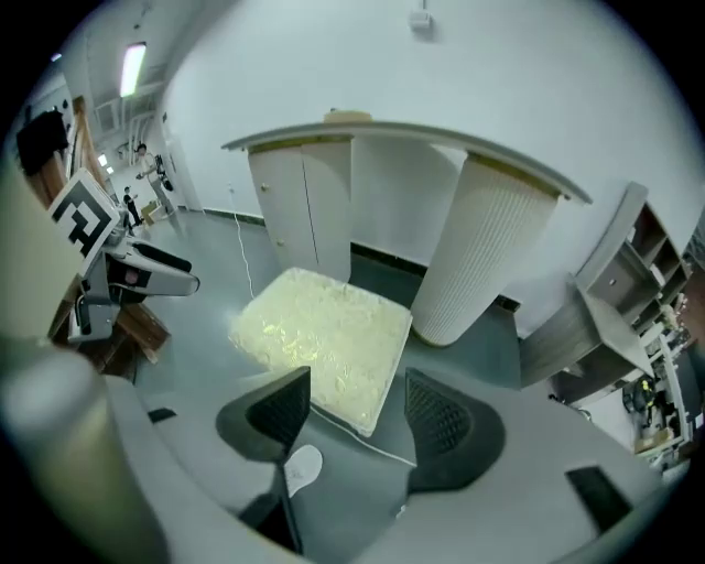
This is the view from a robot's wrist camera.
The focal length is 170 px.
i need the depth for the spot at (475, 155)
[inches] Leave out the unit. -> 11.5
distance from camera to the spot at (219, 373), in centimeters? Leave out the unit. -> 65.5
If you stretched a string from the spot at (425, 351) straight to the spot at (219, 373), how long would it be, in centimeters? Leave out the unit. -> 104.9
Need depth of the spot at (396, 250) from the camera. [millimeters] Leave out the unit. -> 1039
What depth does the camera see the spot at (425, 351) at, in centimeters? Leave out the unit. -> 73.4
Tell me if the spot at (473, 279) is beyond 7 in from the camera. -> yes
